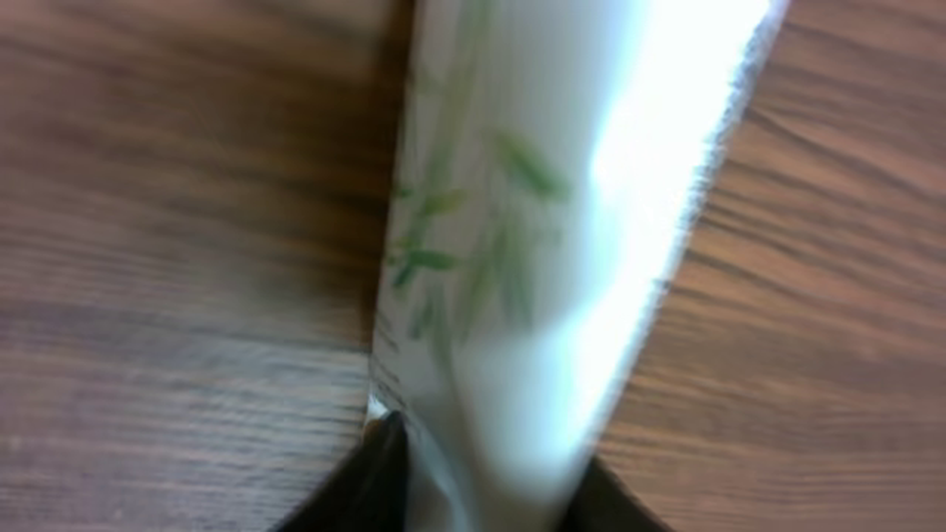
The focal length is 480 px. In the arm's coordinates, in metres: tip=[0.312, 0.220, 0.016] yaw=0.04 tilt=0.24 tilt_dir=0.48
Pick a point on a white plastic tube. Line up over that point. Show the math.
White plastic tube: at (577, 101)
Spot straight below the gripper: (467, 440)
Offset right in the image ≈ 0.023 m
Offset up in the image ≈ 0.064 m
Image right, in the arm's axes = (cos(yaw), sin(yaw)) = (cos(0.04), sin(0.04)) = (0.999, 0.040)
Image up, in the arm's axes = (-sin(yaw), cos(yaw)) = (-0.040, 0.999)
Move = offset right × image right + offset up × image up = 0.023 × (0.999, 0.040) + 0.064 × (-0.040, 0.999) = (0.020, 0.065) m
Target = tip + move = (0.312, 0.220) + (0.020, 0.065) = (0.332, 0.285) m
Distance to move = √(0.020² + 0.065²) = 0.068 m
Lined up to begin with (within 0.02 m)? 0.068 ≥ 0.02, so no
